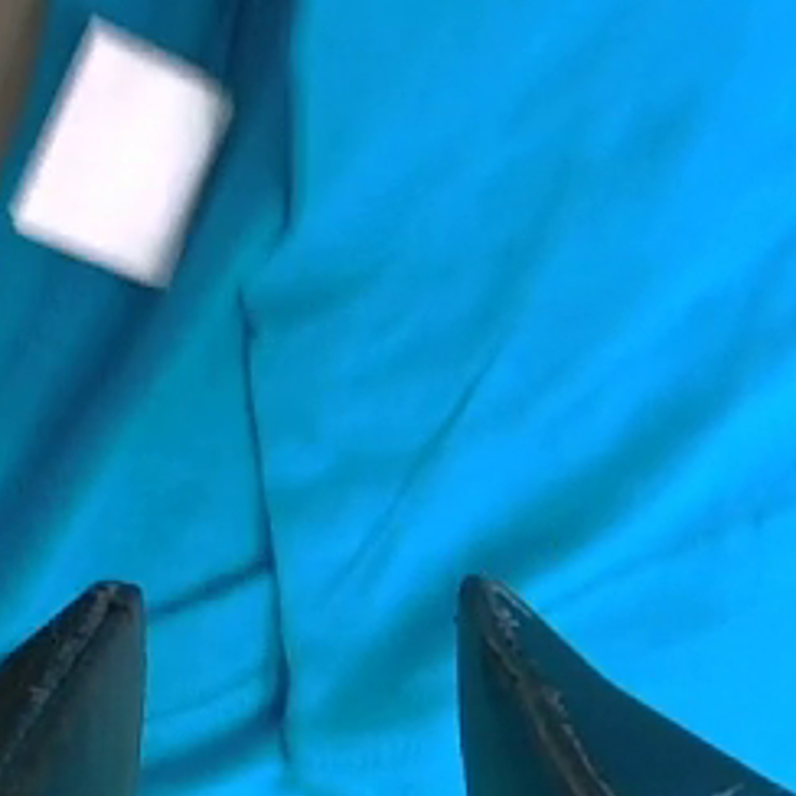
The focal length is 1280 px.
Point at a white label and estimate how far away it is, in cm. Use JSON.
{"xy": [122, 158], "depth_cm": 15.7}
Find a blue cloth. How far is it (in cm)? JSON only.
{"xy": [751, 233], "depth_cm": 20.6}
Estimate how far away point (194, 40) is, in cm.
16.0
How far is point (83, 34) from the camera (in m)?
0.155
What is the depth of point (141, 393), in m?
0.172
